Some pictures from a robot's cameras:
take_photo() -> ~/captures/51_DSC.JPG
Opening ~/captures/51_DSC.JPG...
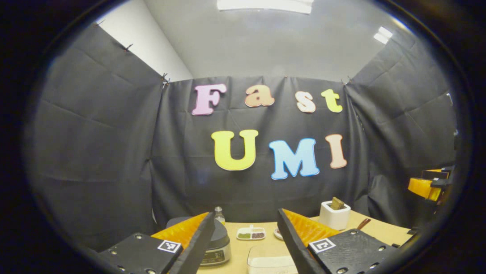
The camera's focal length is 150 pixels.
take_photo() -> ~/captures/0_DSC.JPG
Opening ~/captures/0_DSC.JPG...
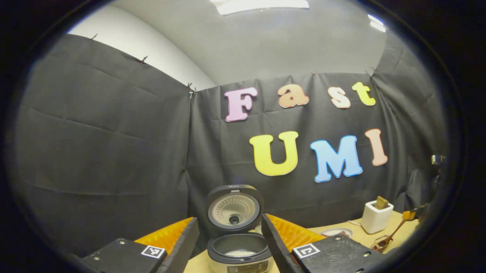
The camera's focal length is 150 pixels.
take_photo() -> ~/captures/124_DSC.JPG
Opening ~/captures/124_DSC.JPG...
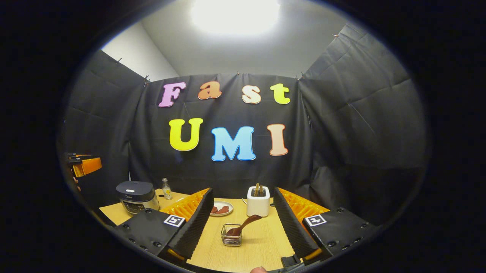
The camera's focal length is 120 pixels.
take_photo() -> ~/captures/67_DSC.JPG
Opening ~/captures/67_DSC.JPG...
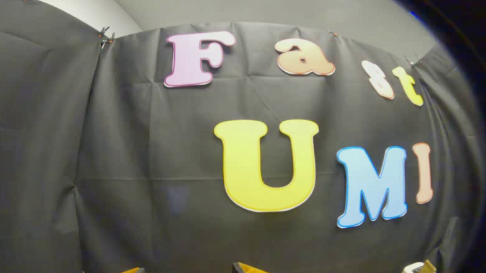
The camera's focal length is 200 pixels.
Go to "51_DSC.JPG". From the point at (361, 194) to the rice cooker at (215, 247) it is 110 centimeters.
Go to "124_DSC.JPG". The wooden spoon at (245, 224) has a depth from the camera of 30 centimeters.
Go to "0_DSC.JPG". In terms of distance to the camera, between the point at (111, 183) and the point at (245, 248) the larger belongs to the point at (111, 183).
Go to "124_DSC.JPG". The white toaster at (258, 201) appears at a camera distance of 54 centimeters.
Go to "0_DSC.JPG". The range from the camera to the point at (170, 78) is 129 centimeters.
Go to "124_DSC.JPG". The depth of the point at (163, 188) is 67 centimeters.
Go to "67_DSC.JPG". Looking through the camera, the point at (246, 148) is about 65 centimeters away.
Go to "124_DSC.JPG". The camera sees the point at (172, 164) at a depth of 92 centimeters.
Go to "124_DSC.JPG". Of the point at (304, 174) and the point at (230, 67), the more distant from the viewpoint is the point at (230, 67).
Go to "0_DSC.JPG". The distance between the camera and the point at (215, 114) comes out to 132 centimeters.
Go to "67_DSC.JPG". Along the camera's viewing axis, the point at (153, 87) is 74 centimeters out.
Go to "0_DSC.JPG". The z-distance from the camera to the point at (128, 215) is 52 centimeters.
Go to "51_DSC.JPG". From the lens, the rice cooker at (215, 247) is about 37 centimeters away.
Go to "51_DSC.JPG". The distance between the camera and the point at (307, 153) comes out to 103 centimeters.
